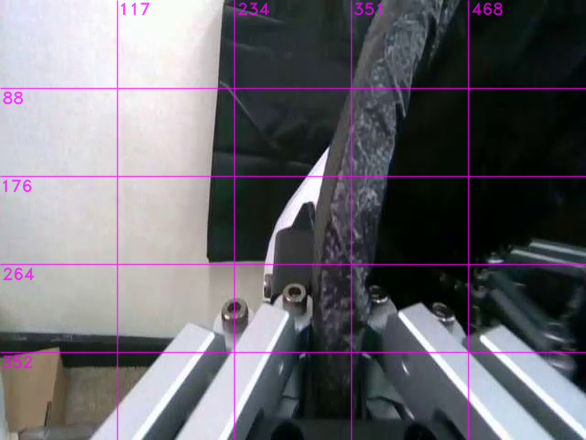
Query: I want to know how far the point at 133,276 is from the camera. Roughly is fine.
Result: roughly 44 cm
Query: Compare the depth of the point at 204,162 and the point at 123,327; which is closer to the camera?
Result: the point at 204,162
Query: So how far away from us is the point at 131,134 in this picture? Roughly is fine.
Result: roughly 36 cm
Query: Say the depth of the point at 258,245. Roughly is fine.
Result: roughly 41 cm
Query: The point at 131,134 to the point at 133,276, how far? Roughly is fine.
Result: roughly 17 cm
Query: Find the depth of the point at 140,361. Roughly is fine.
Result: roughly 49 cm
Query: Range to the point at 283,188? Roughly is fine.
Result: roughly 39 cm
